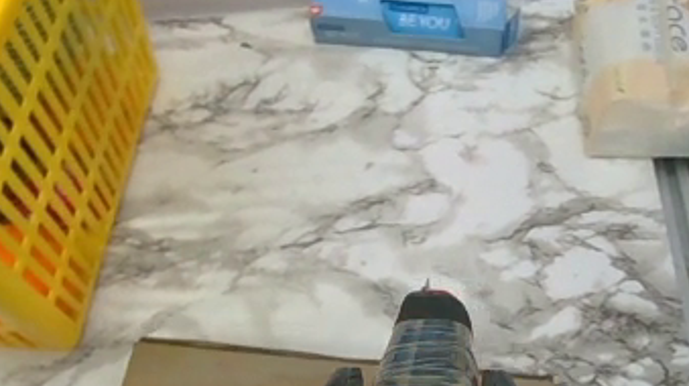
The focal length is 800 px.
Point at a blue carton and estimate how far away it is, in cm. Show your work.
Location: (346, 15)
Edge pixels: (309, 12), (516, 27)
Size in pixels = sqrt((516 - 309)**2 + (27 - 12)**2) = 208 px
Physical size ~ 17.0 cm
Depth = focal length * physical size / size in pixels = 800 * 17.0 / 208 = 65.4 cm
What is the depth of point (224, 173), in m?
0.621
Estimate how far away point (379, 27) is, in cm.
65.8
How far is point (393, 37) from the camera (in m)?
0.665
